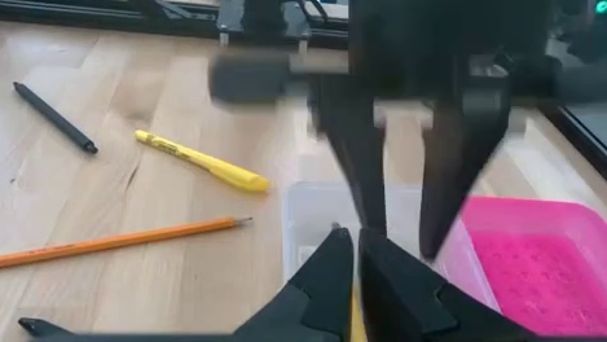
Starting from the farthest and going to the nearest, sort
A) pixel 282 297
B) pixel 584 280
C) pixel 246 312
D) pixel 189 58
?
pixel 189 58 → pixel 584 280 → pixel 246 312 → pixel 282 297

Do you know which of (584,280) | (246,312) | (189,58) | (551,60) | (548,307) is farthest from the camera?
(189,58)

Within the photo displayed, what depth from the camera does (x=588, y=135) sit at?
1.574 ft

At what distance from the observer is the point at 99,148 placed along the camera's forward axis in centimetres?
37.9

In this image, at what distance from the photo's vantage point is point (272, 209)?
1.139ft

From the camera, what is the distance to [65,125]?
387 mm

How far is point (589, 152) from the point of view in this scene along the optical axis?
1.536 feet

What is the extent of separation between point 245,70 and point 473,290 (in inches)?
8.20

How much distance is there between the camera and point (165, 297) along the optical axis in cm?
27.3

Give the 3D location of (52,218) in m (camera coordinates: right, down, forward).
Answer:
(-0.185, 0.035, 0.312)

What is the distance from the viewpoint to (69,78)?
1.507 ft

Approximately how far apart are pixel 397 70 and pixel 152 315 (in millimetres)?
207

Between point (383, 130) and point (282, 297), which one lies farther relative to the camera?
point (383, 130)

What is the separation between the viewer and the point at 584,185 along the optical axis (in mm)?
429

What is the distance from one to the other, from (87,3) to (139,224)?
0.403 metres

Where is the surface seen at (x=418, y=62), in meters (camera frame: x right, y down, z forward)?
(0.050, -0.046, 0.180)

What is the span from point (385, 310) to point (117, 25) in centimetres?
58.7

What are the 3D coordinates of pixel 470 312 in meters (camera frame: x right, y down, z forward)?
(0.026, 0.022, 0.064)

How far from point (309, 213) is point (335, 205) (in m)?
0.022

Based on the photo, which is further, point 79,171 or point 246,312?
point 79,171

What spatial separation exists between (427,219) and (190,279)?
0.166m

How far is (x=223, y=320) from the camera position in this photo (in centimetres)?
26.5

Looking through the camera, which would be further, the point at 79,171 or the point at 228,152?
the point at 228,152
